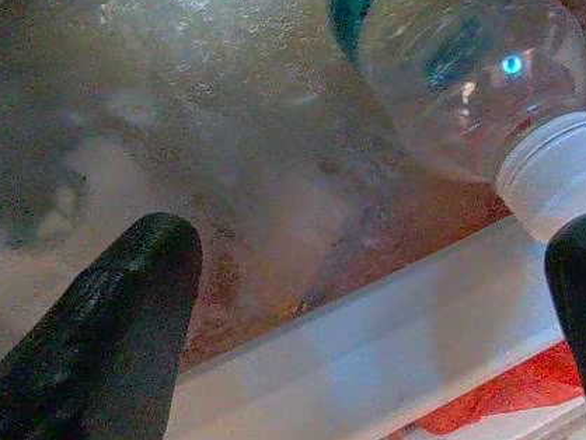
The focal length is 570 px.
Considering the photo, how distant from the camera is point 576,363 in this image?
9.0 centimetres

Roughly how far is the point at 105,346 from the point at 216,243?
94 millimetres

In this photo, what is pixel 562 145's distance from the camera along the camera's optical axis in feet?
0.367

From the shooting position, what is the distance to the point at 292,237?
159mm

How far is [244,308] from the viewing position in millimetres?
152

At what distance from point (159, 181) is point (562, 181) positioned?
0.368 feet

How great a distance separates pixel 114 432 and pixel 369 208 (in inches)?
4.10

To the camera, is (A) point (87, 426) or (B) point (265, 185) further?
(B) point (265, 185)

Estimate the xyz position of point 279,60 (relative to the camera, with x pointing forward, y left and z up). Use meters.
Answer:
(0.183, 0.004, 0.051)

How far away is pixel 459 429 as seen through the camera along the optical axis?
335mm

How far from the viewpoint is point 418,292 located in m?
0.133

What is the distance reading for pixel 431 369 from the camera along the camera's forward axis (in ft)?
0.411

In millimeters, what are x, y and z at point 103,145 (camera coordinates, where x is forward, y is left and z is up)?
(178, 58, 23)

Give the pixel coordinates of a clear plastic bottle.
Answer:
[466, 49]

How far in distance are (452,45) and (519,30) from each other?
15 mm

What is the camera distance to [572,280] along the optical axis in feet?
0.292
